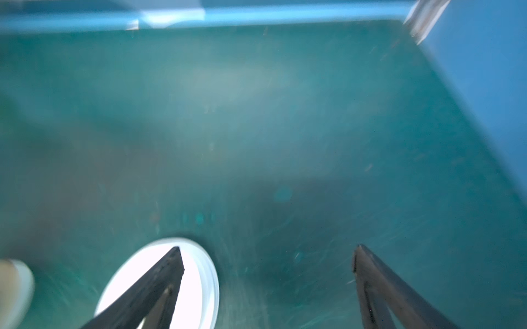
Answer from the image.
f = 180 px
Compared with the fingertips, the white lid at (199, 284) sits off to the side by 51mm left.
The white lid at (199, 284) lies ahead of the gripper tips, along the gripper axis, by 25mm.
In image space, the end effector points at the white lid at (199, 284) after moving down.
